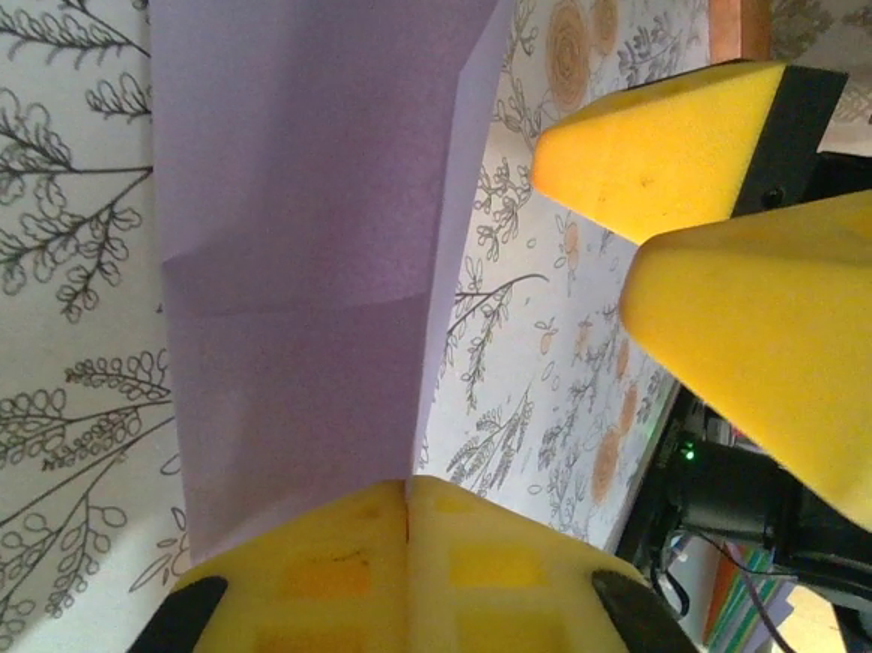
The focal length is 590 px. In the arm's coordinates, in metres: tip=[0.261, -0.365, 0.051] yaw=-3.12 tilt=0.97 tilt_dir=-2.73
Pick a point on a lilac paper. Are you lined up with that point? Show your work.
Lilac paper: pixel (300, 45)
Where the gripper would land if it went straight down: (318, 476)
Error right in the image ≈ 0.000 m
Error up in the image ≈ 0.074 m
Image right, in the arm's axes = (cos(yaw), sin(yaw)) = (cos(-3.12), sin(-3.12)) = (-1.000, -0.022)
Image up, in the arm's axes = (-sin(yaw), cos(yaw)) = (0.022, -1.000)
Move = error right · image right + error up · image up = 0.000 · (-1.000, -0.022) + 0.074 · (0.022, -1.000) = (0.002, -0.074) m
Target = tip + move = (0.261, -0.365) + (0.002, -0.074) = (0.263, -0.439) m
Length of the move = √(0.002² + (-0.074)²) = 0.074 m
Lined up (within 0.02 m)? 0.074 ≥ 0.02, so no
